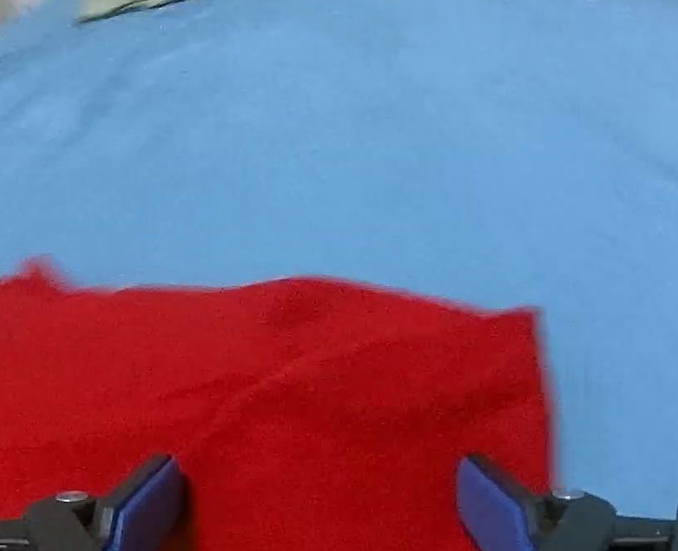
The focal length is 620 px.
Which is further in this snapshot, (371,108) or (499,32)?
(499,32)

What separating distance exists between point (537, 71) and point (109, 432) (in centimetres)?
39.1

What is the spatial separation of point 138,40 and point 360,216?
58.5 centimetres

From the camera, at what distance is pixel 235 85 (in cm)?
48.4

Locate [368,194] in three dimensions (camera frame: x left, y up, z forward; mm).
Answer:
(-14, 39, 291)

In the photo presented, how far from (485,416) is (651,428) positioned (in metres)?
0.05

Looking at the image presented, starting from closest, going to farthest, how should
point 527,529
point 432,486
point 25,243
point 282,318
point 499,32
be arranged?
1. point 527,529
2. point 432,486
3. point 282,318
4. point 25,243
5. point 499,32

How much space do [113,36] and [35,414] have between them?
76.3 cm

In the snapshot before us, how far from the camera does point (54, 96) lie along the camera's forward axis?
1.862 feet

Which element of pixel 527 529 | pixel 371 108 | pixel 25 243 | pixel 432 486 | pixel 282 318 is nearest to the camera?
pixel 527 529

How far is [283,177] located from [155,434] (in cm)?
19.5

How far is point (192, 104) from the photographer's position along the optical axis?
0.46 m

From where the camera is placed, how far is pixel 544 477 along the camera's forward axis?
0.427ft

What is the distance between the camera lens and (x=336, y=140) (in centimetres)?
35.4

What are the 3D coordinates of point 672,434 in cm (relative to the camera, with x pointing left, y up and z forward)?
(-9.4, -4.2, 15.0)

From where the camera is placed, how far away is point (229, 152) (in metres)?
0.36

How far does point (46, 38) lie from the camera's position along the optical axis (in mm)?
900

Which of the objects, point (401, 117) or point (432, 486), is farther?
point (401, 117)

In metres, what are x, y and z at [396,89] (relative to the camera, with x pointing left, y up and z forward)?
(-0.041, 0.131, 0.420)

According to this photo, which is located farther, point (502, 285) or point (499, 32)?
point (499, 32)

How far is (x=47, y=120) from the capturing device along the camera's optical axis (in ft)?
1.64

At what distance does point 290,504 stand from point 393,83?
35.8cm

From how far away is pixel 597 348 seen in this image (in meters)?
0.18
